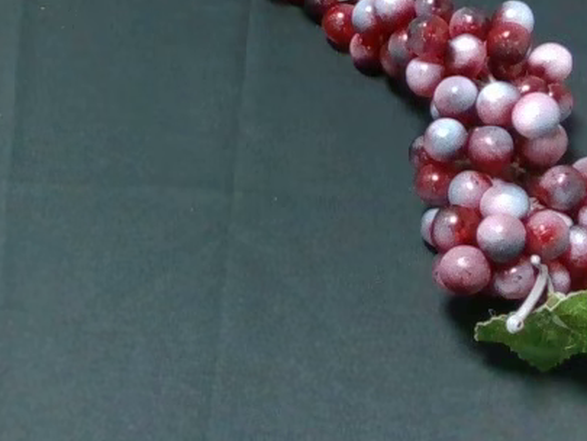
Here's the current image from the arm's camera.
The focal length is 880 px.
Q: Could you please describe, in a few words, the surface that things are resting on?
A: A dark, lightly creased cloth
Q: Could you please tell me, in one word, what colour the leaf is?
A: Green
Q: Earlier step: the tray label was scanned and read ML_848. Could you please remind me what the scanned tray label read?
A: It read ML_848
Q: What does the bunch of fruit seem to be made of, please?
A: The grapes seem to be made of shiny artificial plastic.
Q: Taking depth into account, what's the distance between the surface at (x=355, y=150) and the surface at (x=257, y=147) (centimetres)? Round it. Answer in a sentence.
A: A straight line from the surface at (x=355, y=150) to the surface at (x=257, y=147) would be 5 cm long.
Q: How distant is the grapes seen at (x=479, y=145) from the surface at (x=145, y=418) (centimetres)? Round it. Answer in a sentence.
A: The Euclidean distance from the surface at (x=145, y=418) to the grapes seen at (x=479, y=145) measures 17 cm.
